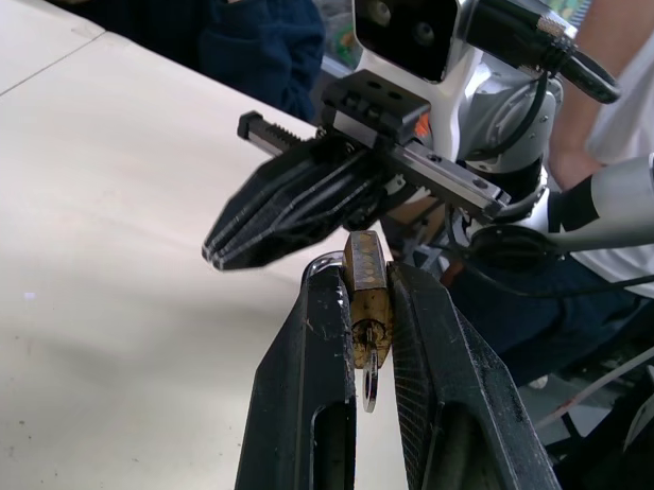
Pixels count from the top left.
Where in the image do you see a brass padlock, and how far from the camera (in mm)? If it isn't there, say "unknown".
<366, 296>, 91 millimetres
